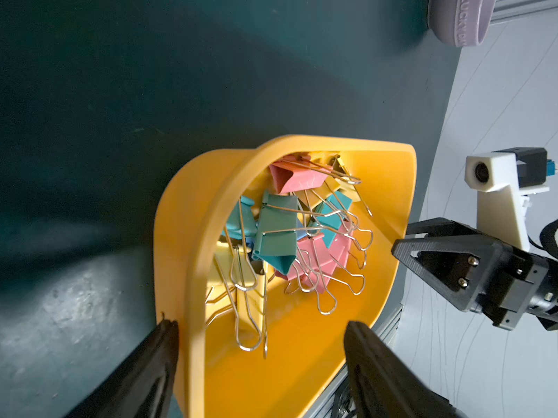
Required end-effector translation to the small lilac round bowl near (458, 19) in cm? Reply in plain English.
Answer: 24.2 centimetres right, 14.8 centimetres up and 29.2 centimetres forward from the fingertips.
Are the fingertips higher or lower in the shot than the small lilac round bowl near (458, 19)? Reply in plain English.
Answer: In the shot, the fingertips appear lower than the small lilac round bowl near (458, 19).
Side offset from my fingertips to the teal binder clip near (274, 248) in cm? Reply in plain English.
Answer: 0.7 centimetres right or so.
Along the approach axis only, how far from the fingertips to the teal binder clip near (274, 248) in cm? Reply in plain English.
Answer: 6.1 centimetres or so.
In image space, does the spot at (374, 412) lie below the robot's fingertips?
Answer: Yes.
